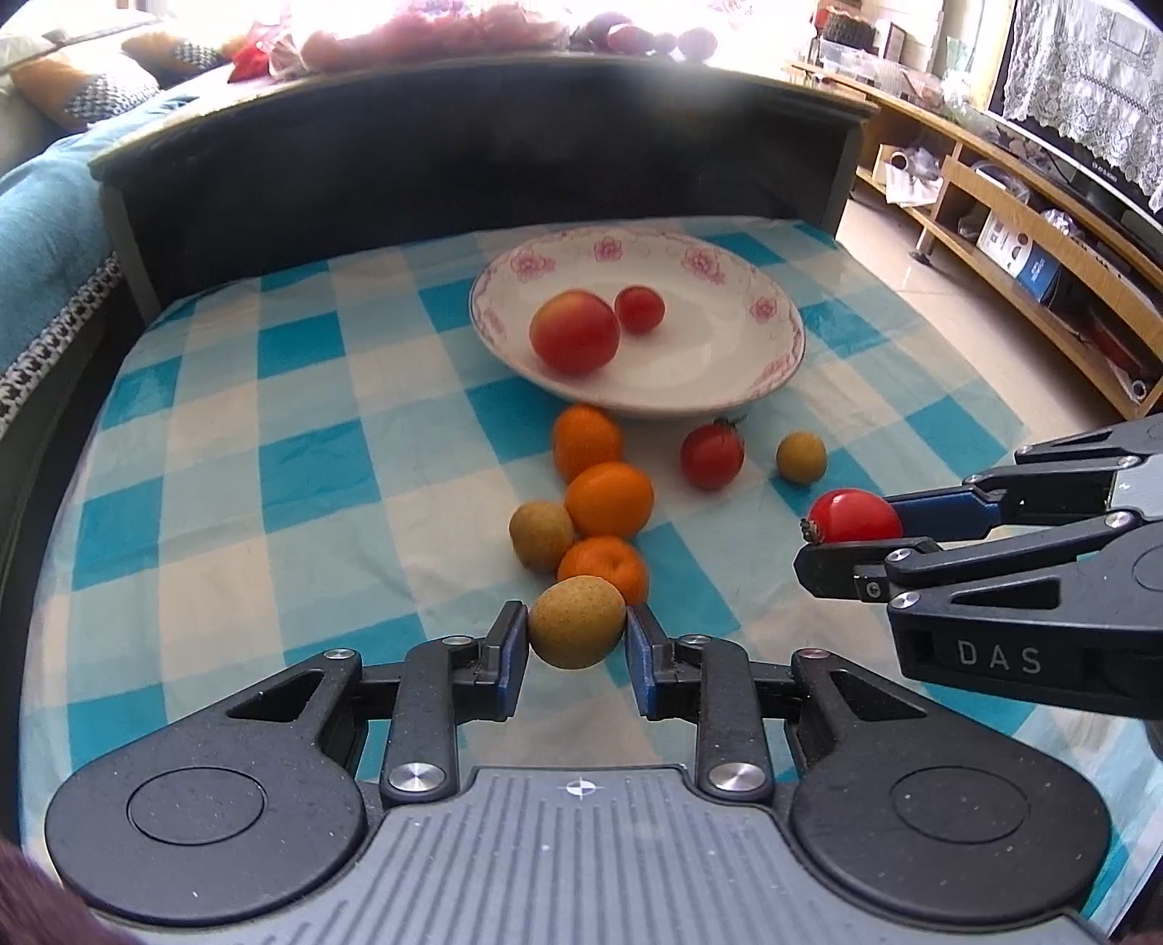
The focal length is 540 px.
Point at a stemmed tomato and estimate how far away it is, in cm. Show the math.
Pixel: (713, 455)
Endpoints: (698, 427), (727, 486)
Span in pixels = √((727 - 698)² + (486 - 427)²) = 66 px
Real span ≈ 2.9 cm
Depth = focal length · real span / span in pixels = 540 · 2.9 / 66 = 23.7 cm
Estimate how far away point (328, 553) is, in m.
0.205
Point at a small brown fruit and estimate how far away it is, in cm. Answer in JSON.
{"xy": [577, 631], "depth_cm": 13.6}
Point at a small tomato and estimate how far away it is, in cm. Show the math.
Pixel: (640, 310)
Endpoints: (629, 285), (650, 332)
Span in pixels = √((650 - 629)² + (332 - 285)²) = 51 px
Real span ≈ 2.9 cm
Depth = focal length · real span / span in pixels = 540 · 2.9 / 51 = 30.7 cm
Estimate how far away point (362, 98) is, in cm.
26.6
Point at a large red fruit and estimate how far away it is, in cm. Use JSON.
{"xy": [575, 342], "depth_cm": 25.4}
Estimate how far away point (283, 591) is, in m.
0.191
